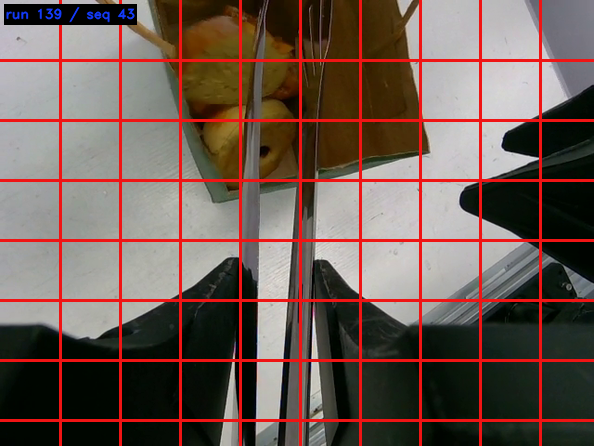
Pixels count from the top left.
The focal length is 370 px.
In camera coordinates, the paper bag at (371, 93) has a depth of nine inches.
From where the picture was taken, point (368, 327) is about three inches away.
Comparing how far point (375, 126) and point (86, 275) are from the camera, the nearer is point (375, 126).
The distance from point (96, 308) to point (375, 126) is fourteen inches.
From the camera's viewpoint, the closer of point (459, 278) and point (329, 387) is point (329, 387).
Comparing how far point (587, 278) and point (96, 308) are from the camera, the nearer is point (587, 278).
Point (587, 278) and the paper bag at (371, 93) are six inches apart.
